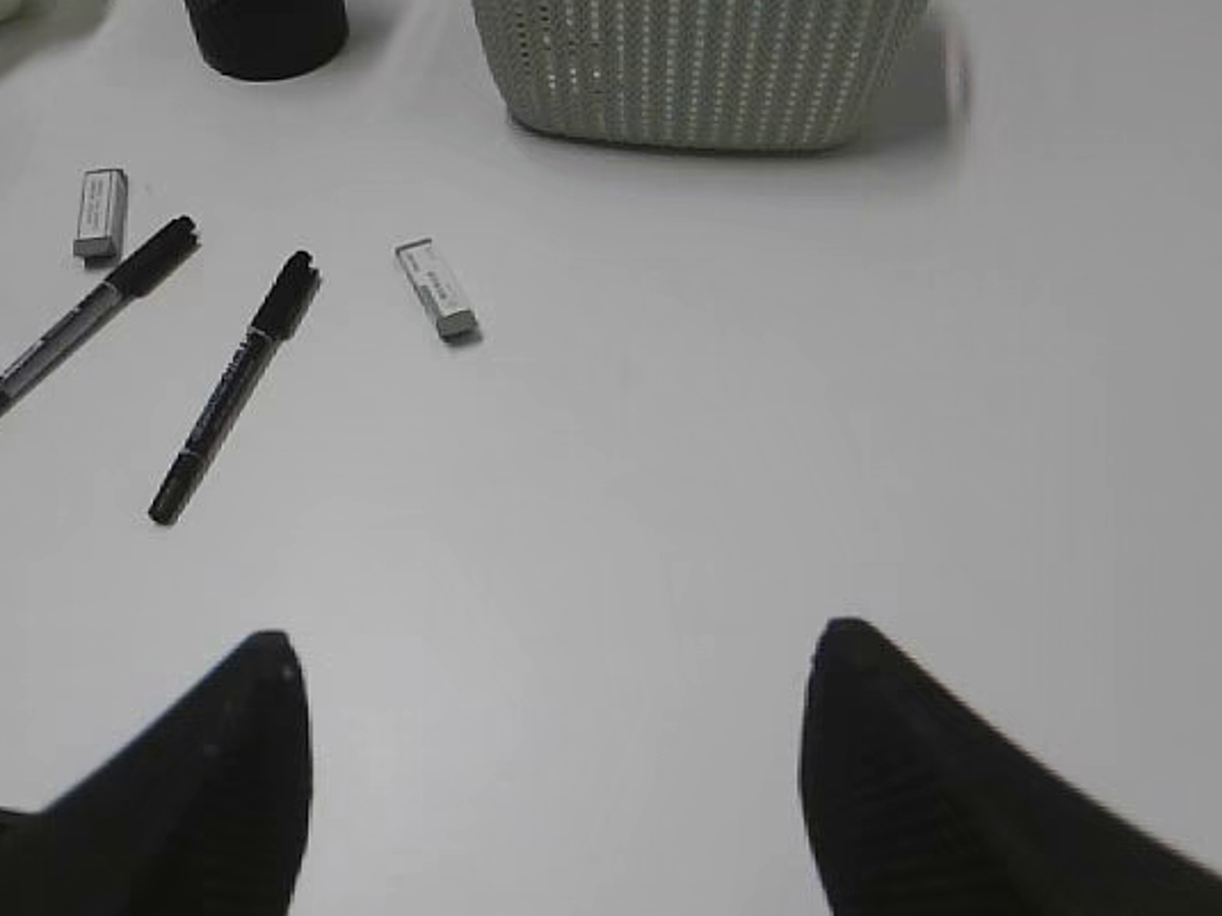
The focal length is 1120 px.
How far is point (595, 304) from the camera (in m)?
0.467
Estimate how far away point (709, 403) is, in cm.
43.5
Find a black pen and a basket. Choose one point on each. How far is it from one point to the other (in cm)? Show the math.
Black pen: pixel (149, 263), depth ≈ 47.4 cm
Basket: pixel (672, 62), depth ≈ 47.8 cm
Difference across the image ≈ 23.7 cm
Depth difference = 47.8 - 47.4 = 0.4 cm
Straight-line distance = √(difference across the image² + depth difference²) = √(23.7² + 0.4²) = 23.7 cm
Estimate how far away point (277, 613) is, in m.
0.384
